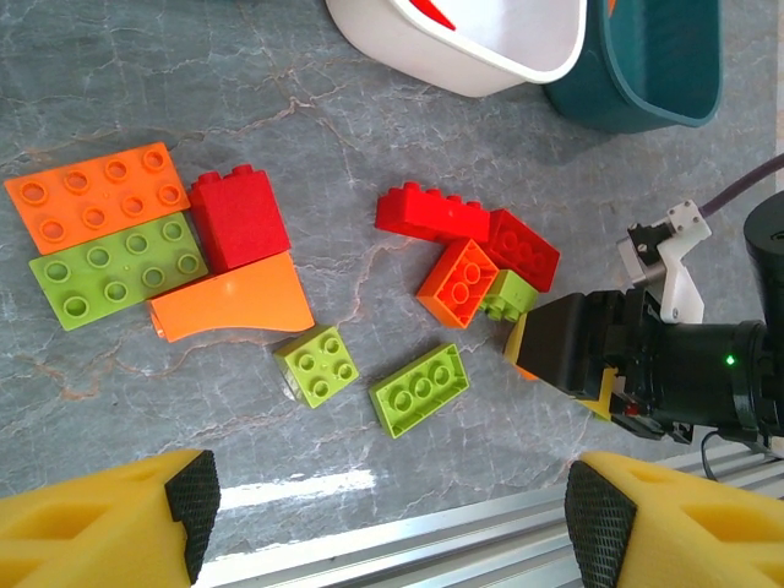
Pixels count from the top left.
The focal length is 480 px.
Operator: Would a hand coming straight in from the right edge of the frame pass the square green brick at pixel (316, 364)'s horizontal position before reaching the long green brick at pixel (91, 281)'s?
Robot: yes
Operator: To grab the long green brick at pixel (91, 281), should the gripper move toward the right or left side of the image?
Robot: left
Operator: Which way, left or right in the image, would the orange brick at pixel (69, 205) be shoved if the square green brick at pixel (316, 364) were pushed straight into it?
Robot: left
Operator: Turn this picture through a half turn: is the orange brick at pixel (69, 205) then on the right or left of it?
Robot: right
